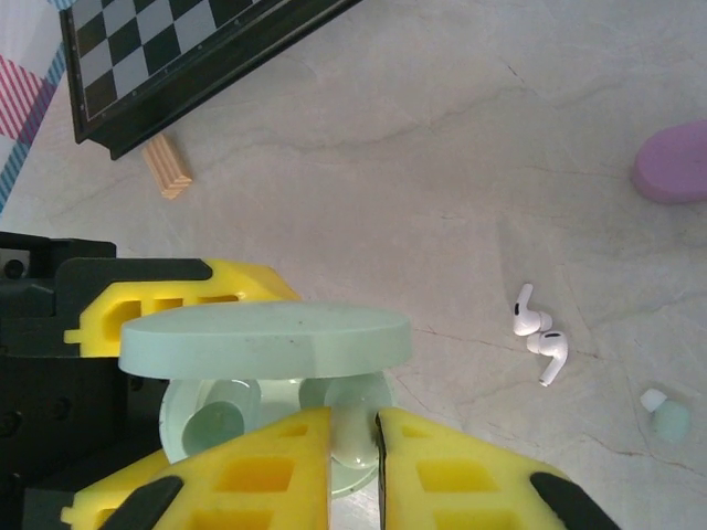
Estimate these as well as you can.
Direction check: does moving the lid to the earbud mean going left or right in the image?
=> Right.
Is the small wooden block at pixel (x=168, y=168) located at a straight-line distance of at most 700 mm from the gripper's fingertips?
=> Yes.
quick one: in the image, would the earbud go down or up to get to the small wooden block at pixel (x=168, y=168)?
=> Up.
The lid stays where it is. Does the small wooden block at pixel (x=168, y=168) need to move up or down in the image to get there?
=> Down.
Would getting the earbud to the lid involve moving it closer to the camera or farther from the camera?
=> Closer.
